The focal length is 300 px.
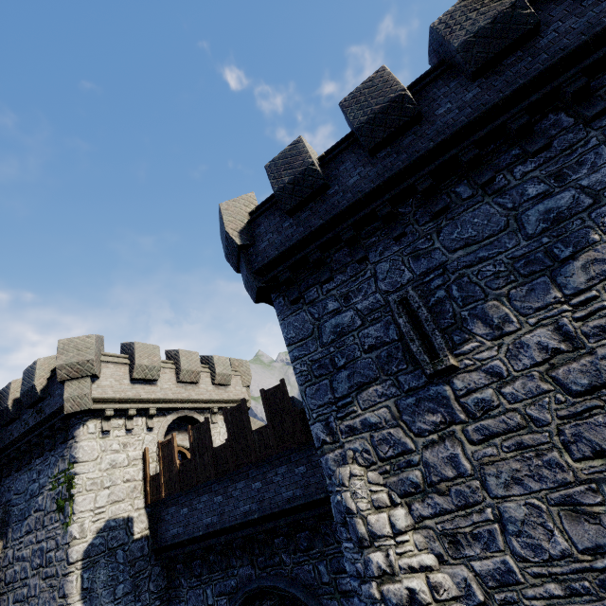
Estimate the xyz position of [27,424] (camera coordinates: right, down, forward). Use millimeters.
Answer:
(-12263, 5424, 13508)

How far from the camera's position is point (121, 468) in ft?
41.3

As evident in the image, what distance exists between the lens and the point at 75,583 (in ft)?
32.6

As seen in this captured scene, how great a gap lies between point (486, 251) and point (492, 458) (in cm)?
379

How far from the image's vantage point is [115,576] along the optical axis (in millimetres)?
10664

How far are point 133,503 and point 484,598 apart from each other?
12.8 m

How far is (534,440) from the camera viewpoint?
4.89 m

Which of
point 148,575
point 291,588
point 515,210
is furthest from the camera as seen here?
point 148,575

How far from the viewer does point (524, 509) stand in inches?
186

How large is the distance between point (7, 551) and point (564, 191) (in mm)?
22076

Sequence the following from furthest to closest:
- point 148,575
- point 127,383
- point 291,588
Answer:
point 127,383 > point 148,575 > point 291,588

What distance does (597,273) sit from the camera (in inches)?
198

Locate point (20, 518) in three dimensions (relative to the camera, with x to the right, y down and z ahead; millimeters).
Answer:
(-11777, 8976, 12625)

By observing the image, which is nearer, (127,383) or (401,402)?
(401,402)

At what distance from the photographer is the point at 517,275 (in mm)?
5629

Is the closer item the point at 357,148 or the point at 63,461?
the point at 357,148

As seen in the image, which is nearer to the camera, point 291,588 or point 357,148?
point 357,148

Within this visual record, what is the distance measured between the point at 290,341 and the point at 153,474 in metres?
9.95

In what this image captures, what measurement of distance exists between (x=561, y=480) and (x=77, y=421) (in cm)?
1544

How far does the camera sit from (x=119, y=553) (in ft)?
36.5

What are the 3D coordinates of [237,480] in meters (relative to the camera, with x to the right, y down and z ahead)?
(-2.36, 6.37, 10.88)

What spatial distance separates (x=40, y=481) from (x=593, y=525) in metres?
17.7

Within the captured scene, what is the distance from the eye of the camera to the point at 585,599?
13.7 feet
